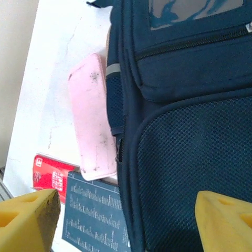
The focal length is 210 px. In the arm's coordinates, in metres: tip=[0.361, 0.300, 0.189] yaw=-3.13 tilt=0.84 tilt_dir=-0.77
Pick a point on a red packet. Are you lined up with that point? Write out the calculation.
Red packet: pixel (50, 173)
Going straight down, the gripper lands at: (193, 178)
Gap right in the picture ≈ -0.344 m
Gap up in the picture ≈ -0.039 m (measured parallel to the ground, though from here the point appears above the landing spot)
Picture right, in the arm's axes = (cos(yaw), sin(yaw)) = (cos(-3.13), sin(-3.13)) = (-1.000, -0.012)
Picture up, in the arm's axes = (-sin(yaw), cos(yaw)) = (0.012, -1.000)
Move = gap right · picture right + gap up · picture up = -0.344 · (-1.000, -0.012) + (-0.039) · (0.012, -1.000) = (0.344, 0.043) m
Goal = tip + move = (0.361, 0.300) + (0.344, 0.043) = (0.705, 0.343) m
Distance to move = √(0.344² + 0.043²) = 0.347 m
Lined up (within 0.02 m)? 0.347 ≥ 0.02, so no
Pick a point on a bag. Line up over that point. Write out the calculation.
Bag: pixel (204, 131)
Going straight down, the gripper lands at: (193, 178)
Gap right in the picture ≈ 0.008 m
Gap up in the picture ≈ 0.036 m
Picture right, in the arm's axes = (cos(yaw), sin(yaw)) = (cos(-3.13), sin(-3.13)) = (-1.000, -0.012)
Picture up, in the arm's axes = (-sin(yaw), cos(yaw)) = (0.012, -1.000)
Move = gap right · picture right + gap up · picture up = 0.008 · (-1.000, -0.012) + 0.036 · (0.012, -1.000) = (-0.008, -0.036) m
Goal = tip + move = (0.361, 0.300) + (-0.008, -0.036) = (0.353, 0.264) m
Distance to move = √((-0.008)² + (-0.036)²) = 0.037 m
Lined up before moving (within 0.02 m)? 0.037 ≥ 0.02, so no
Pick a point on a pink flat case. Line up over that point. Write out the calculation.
Pink flat case: pixel (94, 118)
Going straight down, the gripper lands at: (193, 178)
Gap right in the picture ≈ -0.186 m
Gap up in the picture ≈ 0.066 m
Picture right, in the arm's axes = (cos(yaw), sin(yaw)) = (cos(-3.13), sin(-3.13)) = (-1.000, -0.012)
Picture up, in the arm's axes = (-sin(yaw), cos(yaw)) = (0.012, -1.000)
Move = gap right · picture right + gap up · picture up = -0.186 · (-1.000, -0.012) + 0.066 · (0.012, -1.000) = (0.187, -0.064) m
Goal = tip + move = (0.361, 0.300) + (0.187, -0.064) = (0.548, 0.236) m
Distance to move = √(0.187² + (-0.064)²) = 0.198 m
Lined up before moving (within 0.02 m)? 0.198 ≥ 0.02, so no
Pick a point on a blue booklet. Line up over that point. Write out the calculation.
Blue booklet: pixel (94, 215)
Going straight down, the gripper lands at: (193, 178)
Gap right in the picture ≈ -0.197 m
Gap up in the picture ≈ -0.092 m
Picture right, in the arm's axes = (cos(yaw), sin(yaw)) = (cos(-3.13), sin(-3.13)) = (-1.000, -0.012)
Picture up, in the arm's axes = (-sin(yaw), cos(yaw)) = (0.012, -1.000)
Move = gap right · picture right + gap up · picture up = -0.197 · (-1.000, -0.012) + (-0.092) · (0.012, -1.000) = (0.196, 0.094) m
Goal = tip + move = (0.361, 0.300) + (0.196, 0.094) = (0.557, 0.394) m
Distance to move = √(0.196² + 0.094²) = 0.217 m
Lined up before moving (within 0.02 m)? 0.217 ≥ 0.02, so no
